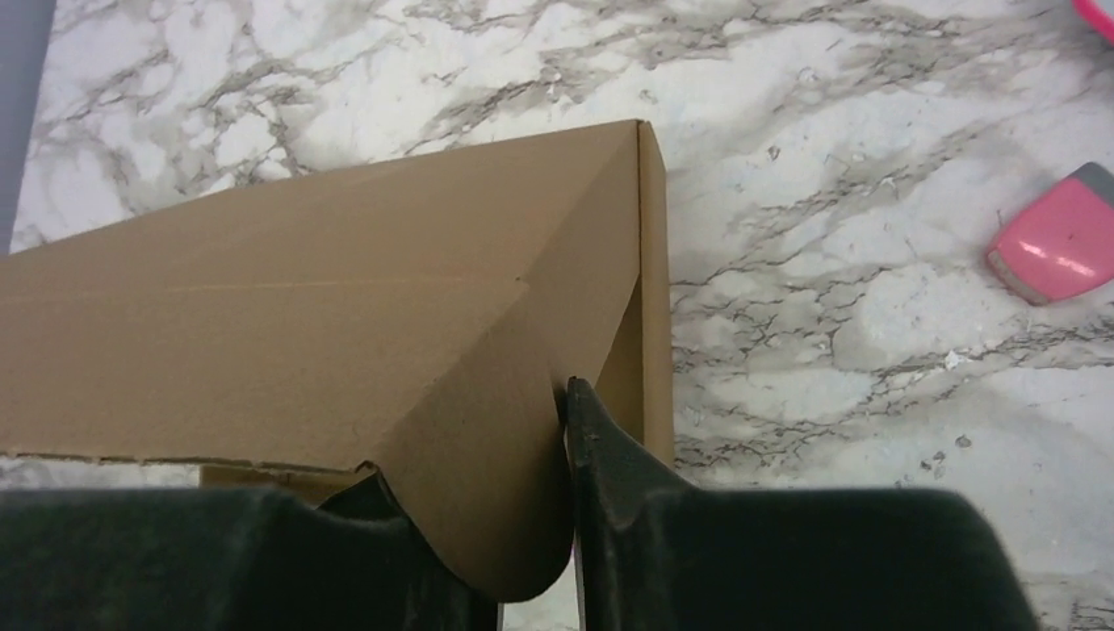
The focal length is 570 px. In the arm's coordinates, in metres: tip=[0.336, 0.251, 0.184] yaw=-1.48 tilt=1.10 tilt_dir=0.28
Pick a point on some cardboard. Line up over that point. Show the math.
Cardboard: pixel (311, 329)
Going straight down, the gripper lands at: (540, 391)
Gap right in the picture ≈ -0.030 m
Gap up in the picture ≈ 0.010 m
Picture right, in the arm's axes = (cos(yaw), sin(yaw)) = (cos(-1.48), sin(-1.48)) = (0.091, -0.996)
Picture up, in the arm's axes = (-sin(yaw), cos(yaw)) = (0.996, 0.091)
Move = gap right * picture right + gap up * picture up = -0.030 * (0.091, -0.996) + 0.010 * (0.996, 0.091) = (0.007, 0.031) m
Target = tip + move = (0.336, 0.251) + (0.007, 0.031) = (0.343, 0.282) m
Length of the move = sqrt(0.007^2 + 0.031^2) = 0.032 m
Lined up before the move (within 0.02 m)? 0.032 >= 0.02, so no
